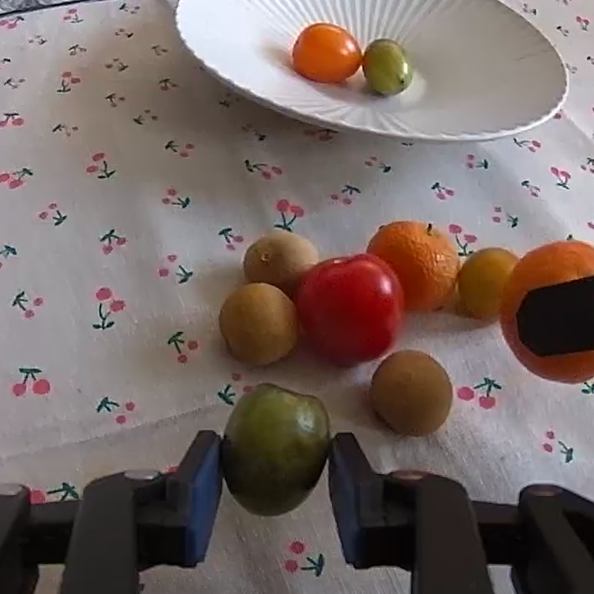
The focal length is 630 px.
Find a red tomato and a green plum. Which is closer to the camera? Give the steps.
Red tomato: pixel (352, 305), depth ≈ 20.8 cm
Green plum: pixel (277, 433), depth ≈ 14.3 cm
Compare the depths: 14.3 < 20.8
Closer to the camera: green plum
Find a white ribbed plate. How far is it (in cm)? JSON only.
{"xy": [487, 73], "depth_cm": 33.0}
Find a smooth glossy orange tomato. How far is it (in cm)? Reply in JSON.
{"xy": [328, 55], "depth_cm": 31.9}
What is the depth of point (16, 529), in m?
0.09
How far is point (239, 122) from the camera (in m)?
0.31
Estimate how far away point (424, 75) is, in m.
0.35
